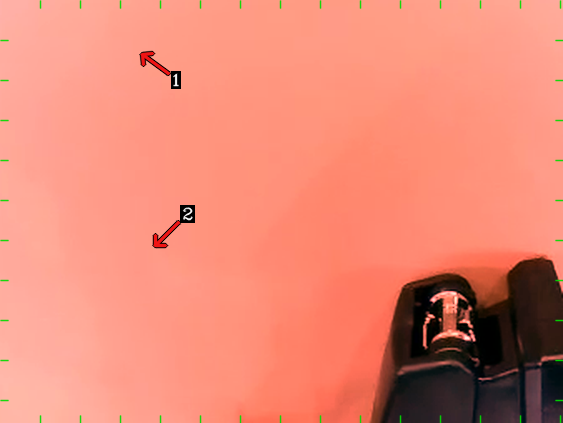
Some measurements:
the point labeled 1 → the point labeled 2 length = 4 cm
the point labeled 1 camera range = 11 cm
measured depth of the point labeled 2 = 13 cm
